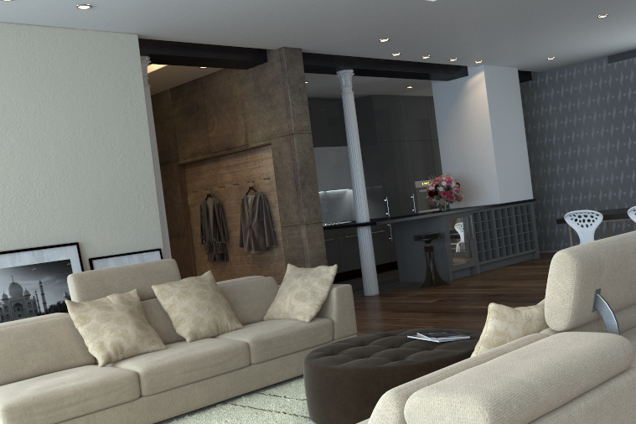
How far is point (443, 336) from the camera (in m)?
4.171
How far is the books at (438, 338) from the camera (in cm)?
418.6
